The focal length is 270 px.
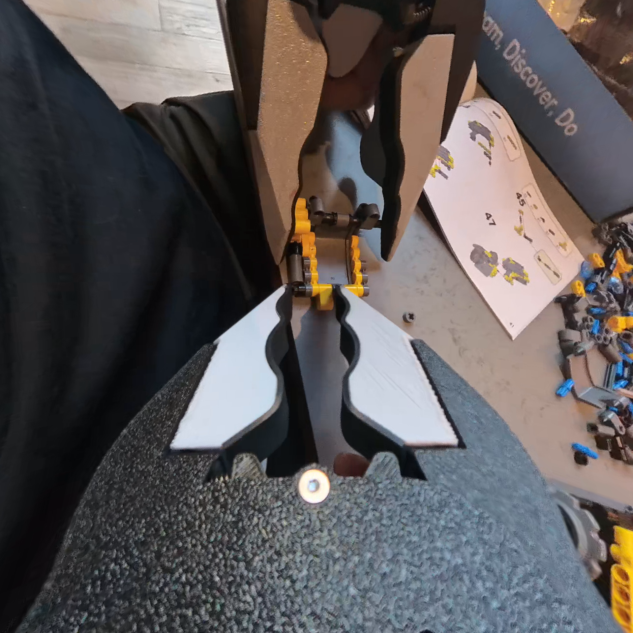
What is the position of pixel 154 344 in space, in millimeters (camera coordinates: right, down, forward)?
(-60, 10, 99)

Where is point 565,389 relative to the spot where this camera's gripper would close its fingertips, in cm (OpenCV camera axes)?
(17.9, 6.6, 3.8)

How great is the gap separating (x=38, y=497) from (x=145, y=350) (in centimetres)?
4.8

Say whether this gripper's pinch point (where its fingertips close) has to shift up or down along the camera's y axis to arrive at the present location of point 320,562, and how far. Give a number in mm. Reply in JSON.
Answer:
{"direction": "down", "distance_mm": 53}

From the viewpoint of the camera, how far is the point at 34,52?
0.285ft

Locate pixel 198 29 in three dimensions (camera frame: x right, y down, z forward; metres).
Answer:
(-0.450, -1.095, 1.012)

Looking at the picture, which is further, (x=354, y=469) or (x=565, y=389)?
(x=565, y=389)

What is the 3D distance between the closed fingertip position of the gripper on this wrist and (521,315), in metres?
0.16

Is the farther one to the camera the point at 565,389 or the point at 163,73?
the point at 163,73

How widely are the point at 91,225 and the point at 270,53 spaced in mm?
89

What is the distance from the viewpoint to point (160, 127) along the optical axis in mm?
232

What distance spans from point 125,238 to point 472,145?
24.6 centimetres

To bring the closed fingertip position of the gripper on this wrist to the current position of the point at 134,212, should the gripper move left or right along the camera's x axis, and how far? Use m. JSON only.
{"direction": "left", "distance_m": 0.065}

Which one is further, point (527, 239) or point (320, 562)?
point (527, 239)

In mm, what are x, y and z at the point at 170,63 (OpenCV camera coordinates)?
(-518, -902, 946)

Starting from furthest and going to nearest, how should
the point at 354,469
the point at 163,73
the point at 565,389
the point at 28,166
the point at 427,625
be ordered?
the point at 163,73 → the point at 565,389 → the point at 354,469 → the point at 28,166 → the point at 427,625

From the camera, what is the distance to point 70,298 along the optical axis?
7.5 cm

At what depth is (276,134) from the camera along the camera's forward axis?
0.366 feet

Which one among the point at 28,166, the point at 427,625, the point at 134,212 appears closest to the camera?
the point at 427,625

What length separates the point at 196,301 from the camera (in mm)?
120

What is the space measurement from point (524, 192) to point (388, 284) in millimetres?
165

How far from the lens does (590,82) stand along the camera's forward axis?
0.666ft

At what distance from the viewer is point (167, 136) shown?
0.23 m

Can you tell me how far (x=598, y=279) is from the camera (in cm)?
22.5

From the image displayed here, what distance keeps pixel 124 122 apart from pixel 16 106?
0.04 metres

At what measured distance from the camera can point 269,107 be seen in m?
0.11

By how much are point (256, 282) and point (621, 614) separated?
0.804ft
